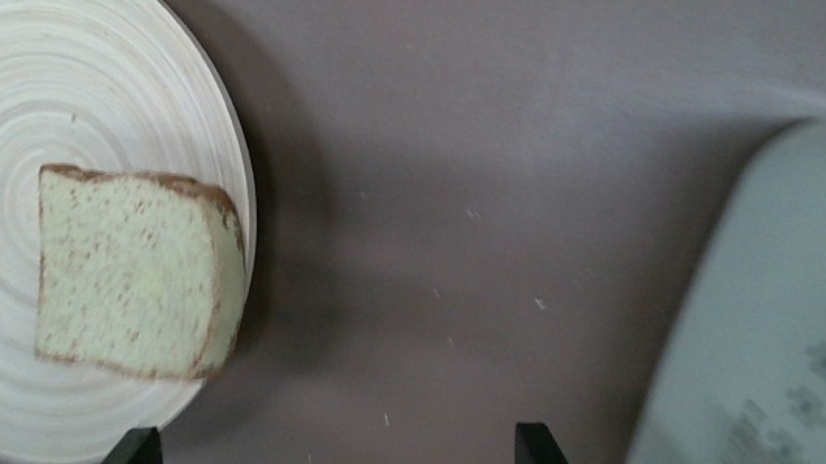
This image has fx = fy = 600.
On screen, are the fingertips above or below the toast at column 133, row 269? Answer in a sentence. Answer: The fingertips appear below the toast at column 133, row 269 in the image.
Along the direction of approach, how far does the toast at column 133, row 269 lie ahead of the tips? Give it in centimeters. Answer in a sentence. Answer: The axial distance from the jaws to the toast at column 133, row 269 is 16.3 centimeters.
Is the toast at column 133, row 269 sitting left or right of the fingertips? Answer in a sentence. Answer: Measured against the claw, the toast at column 133, row 269 lies left.
